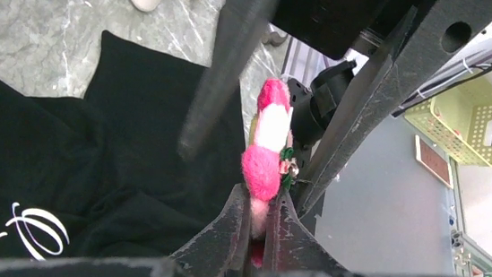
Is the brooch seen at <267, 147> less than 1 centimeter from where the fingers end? no
